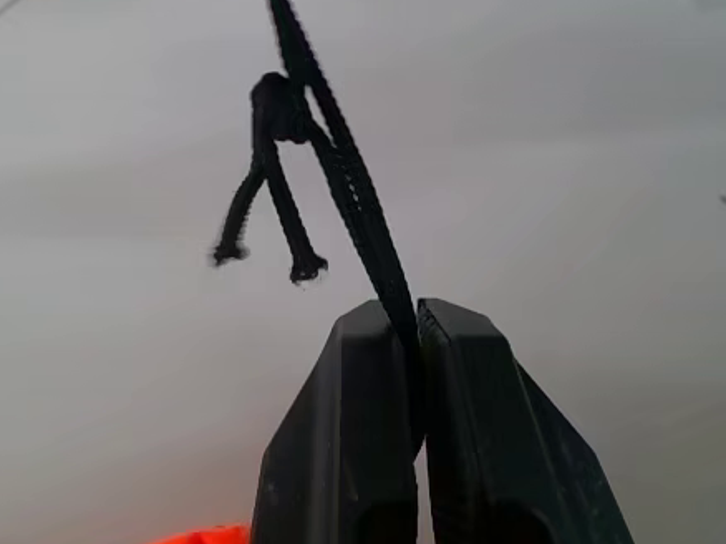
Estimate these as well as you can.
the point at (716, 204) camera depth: 0.181m
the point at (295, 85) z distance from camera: 0.103m
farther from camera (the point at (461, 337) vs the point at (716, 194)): the point at (716, 194)
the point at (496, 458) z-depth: 0.064m
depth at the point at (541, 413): 0.071m
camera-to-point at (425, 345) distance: 0.086m
